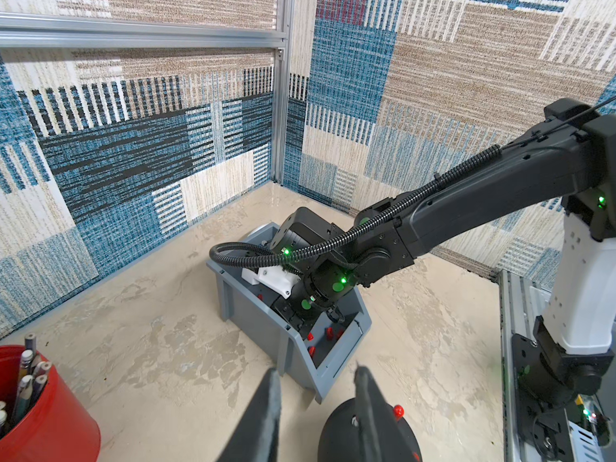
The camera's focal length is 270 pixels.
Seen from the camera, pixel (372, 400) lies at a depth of 3.0 inches.
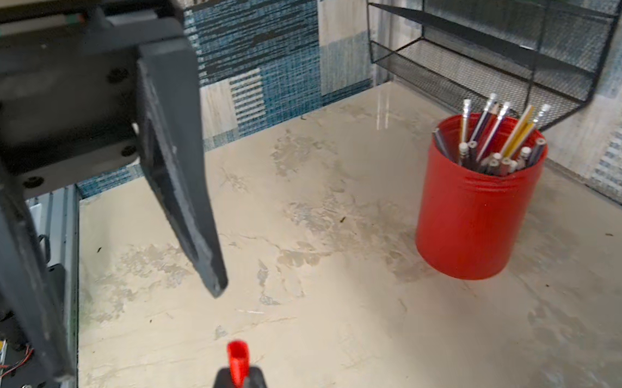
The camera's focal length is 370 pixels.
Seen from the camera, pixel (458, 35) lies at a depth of 27.5 inches.
